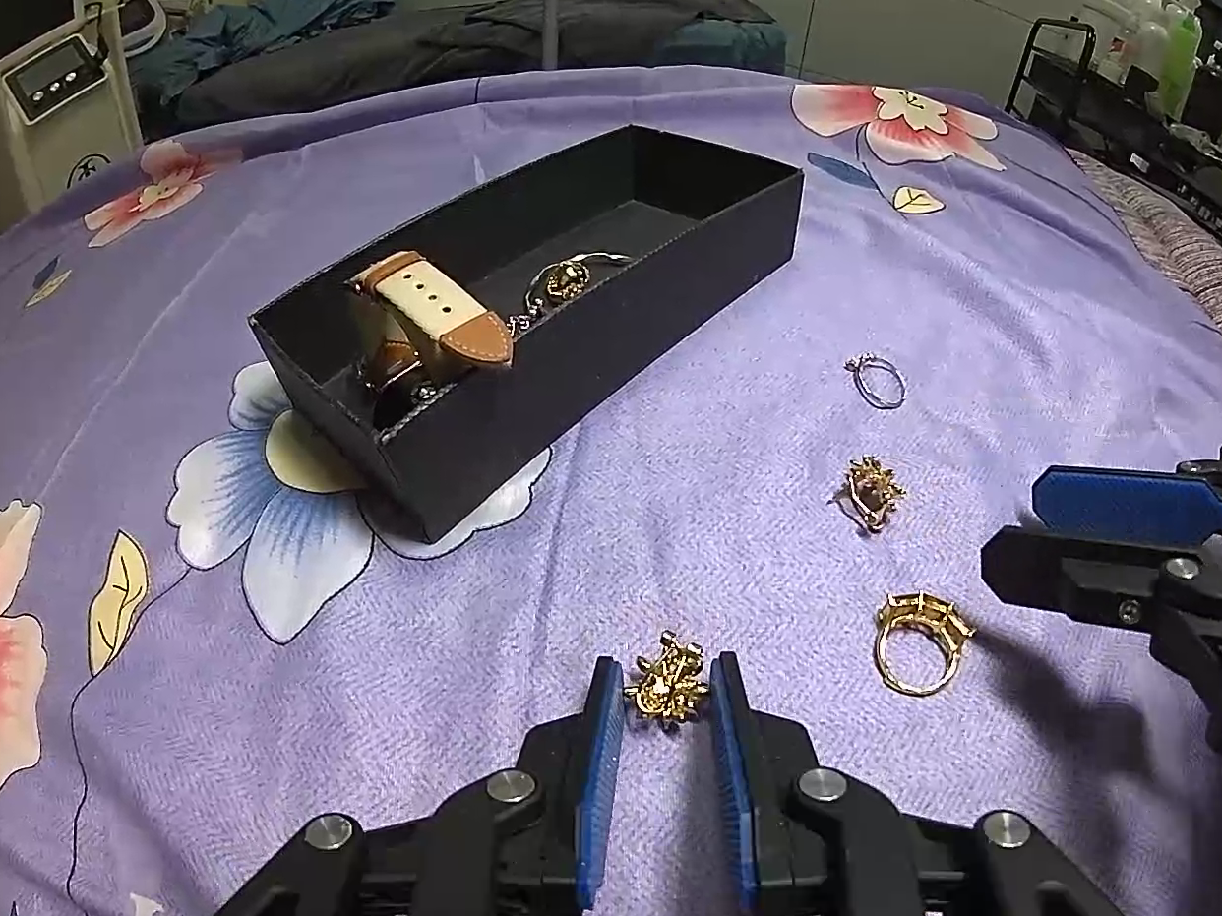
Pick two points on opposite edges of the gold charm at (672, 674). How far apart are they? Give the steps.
Actual span ≈ 1.9 cm
Edge pixels: (649, 720), (690, 642)
Span in the image = sqrt((690 - 649)^2 + (720 - 642)^2) = 88 px
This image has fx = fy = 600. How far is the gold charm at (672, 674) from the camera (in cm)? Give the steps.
Distance from the camera = focal length * actual span / span in the image = 600 * 1.9 / 88 = 13.0 cm
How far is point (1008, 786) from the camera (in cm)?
11.2
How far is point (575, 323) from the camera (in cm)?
15.6
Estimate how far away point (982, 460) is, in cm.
17.2
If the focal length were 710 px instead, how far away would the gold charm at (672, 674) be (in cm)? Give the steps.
Distance from the camera = focal length * actual span / span in the image = 710 * 1.9 / 88 = 15.3 cm
